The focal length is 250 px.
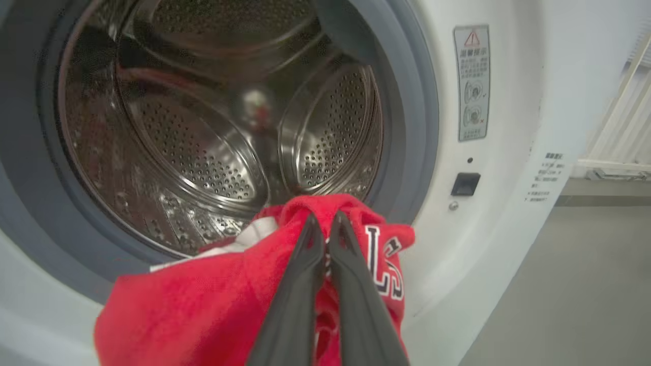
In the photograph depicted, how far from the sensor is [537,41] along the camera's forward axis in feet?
0.492

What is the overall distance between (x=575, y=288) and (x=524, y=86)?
35.17 inches

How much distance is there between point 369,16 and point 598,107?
0.192m

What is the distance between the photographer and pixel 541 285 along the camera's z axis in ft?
2.283

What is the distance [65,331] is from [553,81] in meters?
0.424

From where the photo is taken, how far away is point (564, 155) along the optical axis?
191 millimetres

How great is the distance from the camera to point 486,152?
0.643 feet

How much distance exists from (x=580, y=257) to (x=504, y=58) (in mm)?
1084

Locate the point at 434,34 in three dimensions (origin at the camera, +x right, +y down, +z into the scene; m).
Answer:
(0.067, -0.089, 0.150)

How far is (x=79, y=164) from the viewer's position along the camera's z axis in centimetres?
21.5

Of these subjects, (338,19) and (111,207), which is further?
(111,207)

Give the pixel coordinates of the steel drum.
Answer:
[213,127]

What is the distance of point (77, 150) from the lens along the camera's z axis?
0.214 m

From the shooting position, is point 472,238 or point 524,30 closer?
point 524,30

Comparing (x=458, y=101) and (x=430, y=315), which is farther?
(x=430, y=315)

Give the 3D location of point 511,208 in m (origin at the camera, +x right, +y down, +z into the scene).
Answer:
(0.158, 0.026, 0.206)

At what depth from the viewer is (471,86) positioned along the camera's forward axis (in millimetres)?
170

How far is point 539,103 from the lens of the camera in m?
0.167
